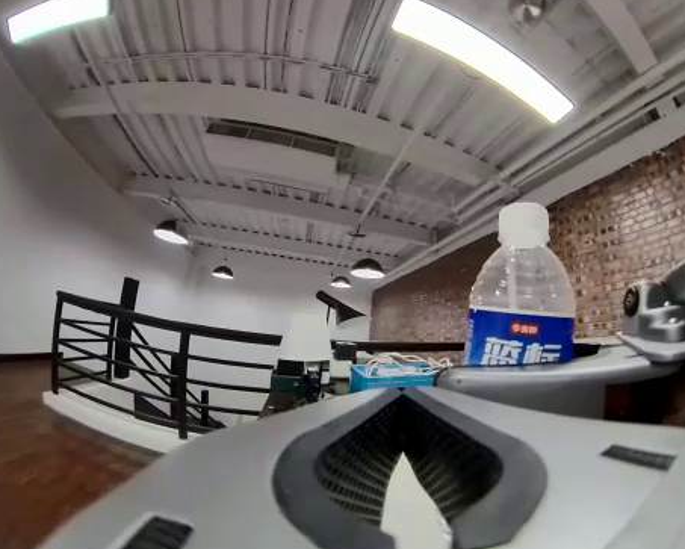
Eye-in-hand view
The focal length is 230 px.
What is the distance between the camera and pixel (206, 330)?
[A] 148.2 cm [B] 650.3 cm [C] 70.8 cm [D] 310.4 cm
[A]
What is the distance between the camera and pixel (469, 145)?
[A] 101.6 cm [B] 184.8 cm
[B]
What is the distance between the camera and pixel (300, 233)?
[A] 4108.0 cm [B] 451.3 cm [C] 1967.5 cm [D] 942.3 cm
[B]
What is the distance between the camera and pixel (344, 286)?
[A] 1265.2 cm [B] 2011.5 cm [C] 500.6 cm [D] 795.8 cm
[C]
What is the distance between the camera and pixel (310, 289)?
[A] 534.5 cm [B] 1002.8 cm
[A]
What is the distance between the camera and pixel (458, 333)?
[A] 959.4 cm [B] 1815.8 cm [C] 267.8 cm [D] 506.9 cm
[C]
